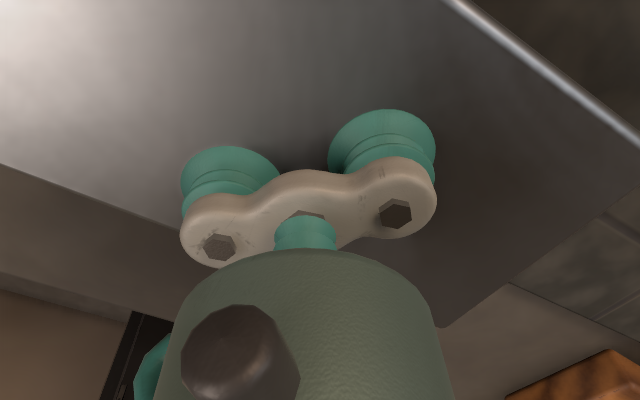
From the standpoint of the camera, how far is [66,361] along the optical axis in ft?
4.579

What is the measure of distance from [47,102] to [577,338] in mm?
352

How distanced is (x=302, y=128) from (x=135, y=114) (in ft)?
0.152

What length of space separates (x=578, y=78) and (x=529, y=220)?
6.8 centimetres

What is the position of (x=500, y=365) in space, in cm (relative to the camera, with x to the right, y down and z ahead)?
(14.3, 13.1, 32.7)

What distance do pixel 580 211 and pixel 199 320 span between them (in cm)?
13.6

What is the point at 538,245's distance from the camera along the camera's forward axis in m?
0.154

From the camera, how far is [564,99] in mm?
116

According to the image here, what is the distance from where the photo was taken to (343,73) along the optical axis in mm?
109

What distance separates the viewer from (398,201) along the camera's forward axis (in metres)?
0.104

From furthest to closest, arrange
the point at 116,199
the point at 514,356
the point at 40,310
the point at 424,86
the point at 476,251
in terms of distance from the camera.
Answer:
1. the point at 40,310
2. the point at 514,356
3. the point at 476,251
4. the point at 116,199
5. the point at 424,86

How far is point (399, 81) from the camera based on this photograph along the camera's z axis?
111 millimetres

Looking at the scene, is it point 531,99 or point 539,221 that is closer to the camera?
point 531,99

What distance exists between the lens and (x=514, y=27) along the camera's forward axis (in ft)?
0.502

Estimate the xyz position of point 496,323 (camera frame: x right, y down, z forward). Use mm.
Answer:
(124, 87, 289)

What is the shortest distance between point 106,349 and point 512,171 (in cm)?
168.7

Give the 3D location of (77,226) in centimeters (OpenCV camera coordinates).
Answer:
(-12.8, 1.4, 21.7)

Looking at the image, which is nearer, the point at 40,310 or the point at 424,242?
the point at 424,242

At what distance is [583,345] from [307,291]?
335mm

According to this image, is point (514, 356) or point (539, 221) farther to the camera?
point (514, 356)

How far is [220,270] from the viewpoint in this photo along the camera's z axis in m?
0.071

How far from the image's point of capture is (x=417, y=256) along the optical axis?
0.155m

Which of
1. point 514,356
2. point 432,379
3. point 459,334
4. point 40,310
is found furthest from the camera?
point 40,310
